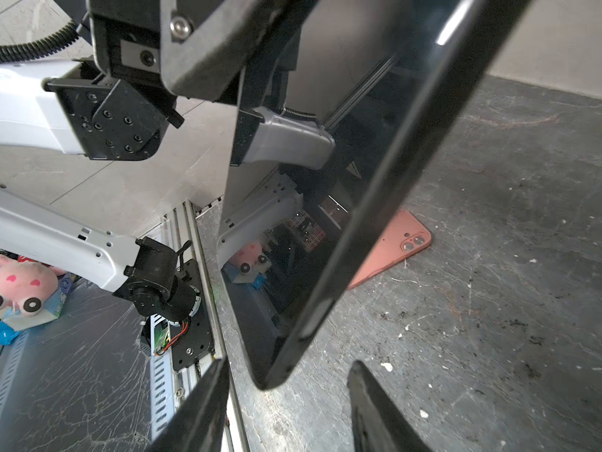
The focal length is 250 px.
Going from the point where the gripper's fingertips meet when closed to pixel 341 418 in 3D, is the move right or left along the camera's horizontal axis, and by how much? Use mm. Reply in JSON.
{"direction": "right", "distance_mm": 52}

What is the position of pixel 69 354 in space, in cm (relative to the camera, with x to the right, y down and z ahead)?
(-47.0, 24.4, 48.7)

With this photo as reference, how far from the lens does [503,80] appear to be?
0.533m

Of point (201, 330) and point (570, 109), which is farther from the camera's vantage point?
point (570, 109)

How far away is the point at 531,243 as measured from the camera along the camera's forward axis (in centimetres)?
34.0

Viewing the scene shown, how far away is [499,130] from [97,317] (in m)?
0.859

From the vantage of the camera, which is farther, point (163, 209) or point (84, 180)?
point (163, 209)

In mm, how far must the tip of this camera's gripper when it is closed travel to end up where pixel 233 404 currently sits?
314

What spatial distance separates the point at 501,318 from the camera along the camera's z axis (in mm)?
303

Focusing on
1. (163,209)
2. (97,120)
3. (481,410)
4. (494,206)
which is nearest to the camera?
(97,120)

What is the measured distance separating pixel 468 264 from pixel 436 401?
0.164m

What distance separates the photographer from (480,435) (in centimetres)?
25.4

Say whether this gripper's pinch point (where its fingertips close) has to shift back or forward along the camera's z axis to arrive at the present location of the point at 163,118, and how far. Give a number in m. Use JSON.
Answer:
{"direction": "forward", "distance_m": 0.099}

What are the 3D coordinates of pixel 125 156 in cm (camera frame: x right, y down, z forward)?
(-14.3, -5.3, 19.8)

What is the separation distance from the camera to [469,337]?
30.2 centimetres

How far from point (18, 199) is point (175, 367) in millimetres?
293

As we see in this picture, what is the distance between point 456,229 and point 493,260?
59 mm

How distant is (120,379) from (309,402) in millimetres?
337

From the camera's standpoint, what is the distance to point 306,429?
0.978 ft

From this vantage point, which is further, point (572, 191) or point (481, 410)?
point (572, 191)

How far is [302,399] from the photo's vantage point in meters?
0.317

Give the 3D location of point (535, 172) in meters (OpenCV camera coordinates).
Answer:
(0.345, -0.074, 0.395)

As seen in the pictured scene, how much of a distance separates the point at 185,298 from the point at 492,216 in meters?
0.487

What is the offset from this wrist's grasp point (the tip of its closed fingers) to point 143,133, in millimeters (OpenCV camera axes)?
(-115, -117, 94)

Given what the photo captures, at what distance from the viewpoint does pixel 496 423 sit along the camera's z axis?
256 mm

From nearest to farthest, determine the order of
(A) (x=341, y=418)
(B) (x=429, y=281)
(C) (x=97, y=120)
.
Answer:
(C) (x=97, y=120), (A) (x=341, y=418), (B) (x=429, y=281)

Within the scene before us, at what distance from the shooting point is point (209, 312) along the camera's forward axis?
437 mm
